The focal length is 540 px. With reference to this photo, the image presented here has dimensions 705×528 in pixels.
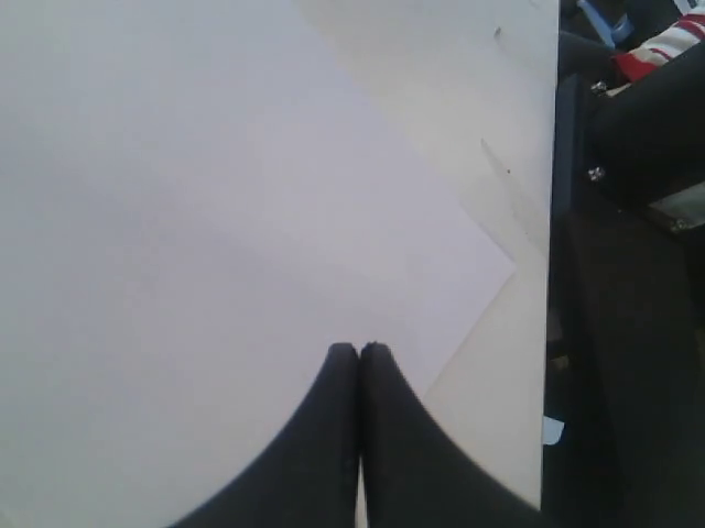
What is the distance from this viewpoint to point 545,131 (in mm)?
320

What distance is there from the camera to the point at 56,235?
177 mm

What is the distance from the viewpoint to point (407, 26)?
30.4 cm

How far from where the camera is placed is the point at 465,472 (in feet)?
0.23

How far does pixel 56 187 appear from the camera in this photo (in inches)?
7.22

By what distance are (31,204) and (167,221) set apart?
42mm

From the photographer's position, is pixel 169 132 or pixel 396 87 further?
pixel 396 87

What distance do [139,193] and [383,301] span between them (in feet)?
0.34

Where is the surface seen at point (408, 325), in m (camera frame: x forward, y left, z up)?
(0.225, -0.023, -0.035)

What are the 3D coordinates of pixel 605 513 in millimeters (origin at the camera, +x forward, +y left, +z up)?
(223, -103, -112)

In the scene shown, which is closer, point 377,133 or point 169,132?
point 169,132

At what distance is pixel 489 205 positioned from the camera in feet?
0.90

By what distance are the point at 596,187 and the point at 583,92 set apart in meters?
0.06

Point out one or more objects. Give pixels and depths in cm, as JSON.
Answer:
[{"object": "sheet", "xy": [199, 243], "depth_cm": 19.9}]

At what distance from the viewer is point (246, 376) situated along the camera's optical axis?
0.617 feet

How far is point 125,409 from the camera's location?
16.7cm

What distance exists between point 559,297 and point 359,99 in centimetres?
13.8
